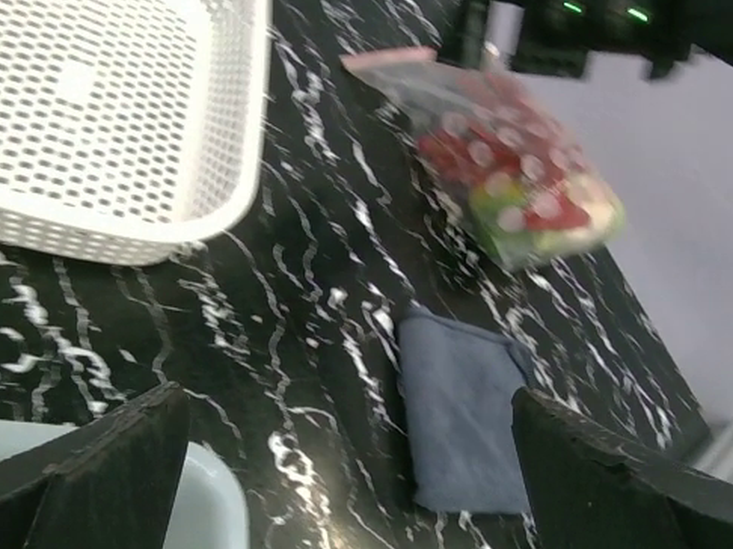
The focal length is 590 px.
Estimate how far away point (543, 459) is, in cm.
12.5
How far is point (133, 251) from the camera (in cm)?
37.7
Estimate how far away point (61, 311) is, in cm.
37.9
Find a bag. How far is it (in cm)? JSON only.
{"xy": [537, 207], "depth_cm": 58.3}
